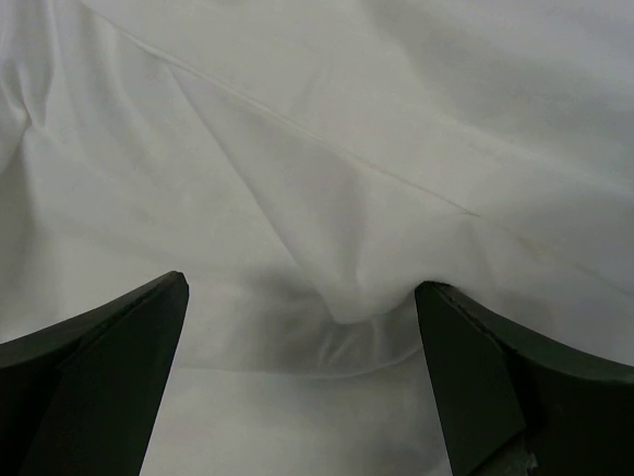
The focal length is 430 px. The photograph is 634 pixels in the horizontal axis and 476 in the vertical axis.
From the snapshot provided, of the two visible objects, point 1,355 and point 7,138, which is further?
point 7,138

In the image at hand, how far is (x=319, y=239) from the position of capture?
17.7cm

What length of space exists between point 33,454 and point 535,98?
6.40 inches

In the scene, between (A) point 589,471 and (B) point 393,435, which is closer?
(A) point 589,471

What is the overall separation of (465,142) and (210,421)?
0.179 meters

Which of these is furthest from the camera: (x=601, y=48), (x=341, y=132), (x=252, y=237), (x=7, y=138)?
(x=7, y=138)

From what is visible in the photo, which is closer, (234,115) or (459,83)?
(459,83)

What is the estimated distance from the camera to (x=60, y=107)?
0.216 meters

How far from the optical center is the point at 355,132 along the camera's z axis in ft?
0.541

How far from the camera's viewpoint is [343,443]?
19.1cm

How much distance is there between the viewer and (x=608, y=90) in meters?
0.134

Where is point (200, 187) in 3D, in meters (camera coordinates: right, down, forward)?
(-0.053, -0.023, 0.194)

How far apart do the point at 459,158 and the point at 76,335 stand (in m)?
0.130

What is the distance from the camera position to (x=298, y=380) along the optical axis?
0.193 meters

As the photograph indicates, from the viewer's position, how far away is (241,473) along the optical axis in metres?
0.215

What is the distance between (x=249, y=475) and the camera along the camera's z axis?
0.701 feet

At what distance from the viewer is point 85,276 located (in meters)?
0.230

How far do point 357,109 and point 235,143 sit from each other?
0.056 metres

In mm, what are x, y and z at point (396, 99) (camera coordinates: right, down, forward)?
(30, -51, 158)

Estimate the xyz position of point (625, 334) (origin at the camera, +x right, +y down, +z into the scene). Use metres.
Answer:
(0.106, 0.033, 0.144)

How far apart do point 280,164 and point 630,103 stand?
0.123m

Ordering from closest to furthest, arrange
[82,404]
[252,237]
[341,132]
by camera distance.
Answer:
[82,404], [341,132], [252,237]

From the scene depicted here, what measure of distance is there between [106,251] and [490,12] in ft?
0.667
